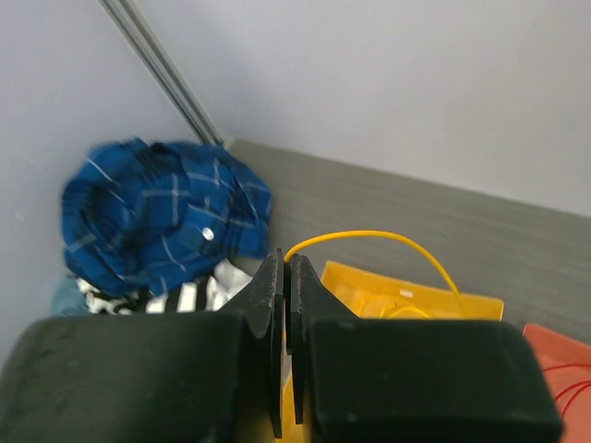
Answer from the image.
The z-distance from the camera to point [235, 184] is 49.2 cm.
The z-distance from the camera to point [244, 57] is 48.2 cm.
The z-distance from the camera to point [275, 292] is 9.9 cm.
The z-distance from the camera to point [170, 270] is 46.2 cm.
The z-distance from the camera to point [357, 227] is 50.0 cm.
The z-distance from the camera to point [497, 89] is 34.4 cm.
